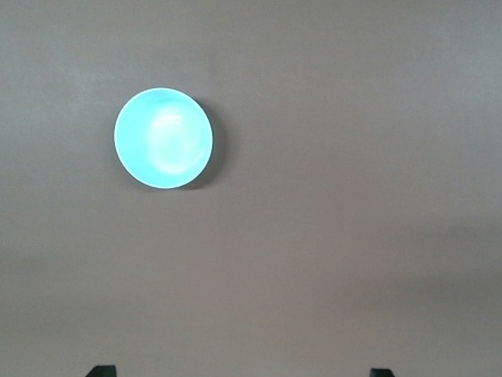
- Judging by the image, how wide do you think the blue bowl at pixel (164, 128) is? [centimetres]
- 11.9cm.
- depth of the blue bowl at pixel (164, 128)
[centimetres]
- 55.1cm.
